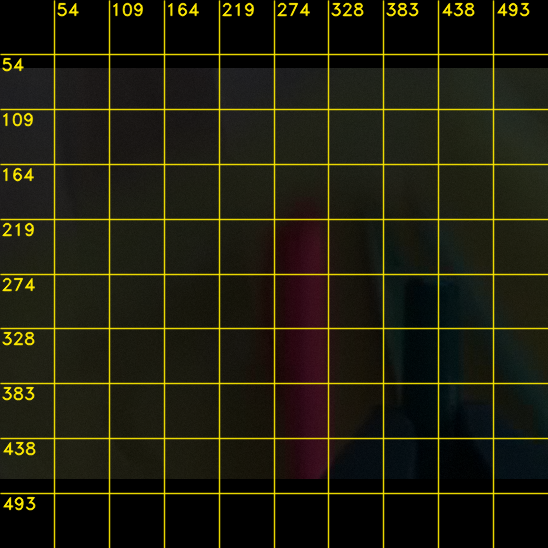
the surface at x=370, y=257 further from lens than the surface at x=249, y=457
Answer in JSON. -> {"answer": true}
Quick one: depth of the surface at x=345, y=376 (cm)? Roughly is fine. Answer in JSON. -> {"answer_cm": 20}
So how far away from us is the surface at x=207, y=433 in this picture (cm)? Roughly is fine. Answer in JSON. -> {"answer_cm": 19}
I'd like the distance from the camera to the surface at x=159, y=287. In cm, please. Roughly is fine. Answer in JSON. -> {"answer_cm": 20}
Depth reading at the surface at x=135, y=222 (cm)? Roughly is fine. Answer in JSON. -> {"answer_cm": 21}
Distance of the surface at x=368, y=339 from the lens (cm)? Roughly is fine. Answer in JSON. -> {"answer_cm": 20}
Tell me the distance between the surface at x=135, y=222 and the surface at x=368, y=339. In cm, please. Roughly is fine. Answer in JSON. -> {"answer_cm": 7}
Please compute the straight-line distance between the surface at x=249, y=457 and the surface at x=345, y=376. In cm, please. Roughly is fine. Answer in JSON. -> {"answer_cm": 3}
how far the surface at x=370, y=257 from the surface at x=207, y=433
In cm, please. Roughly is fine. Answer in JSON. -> {"answer_cm": 6}
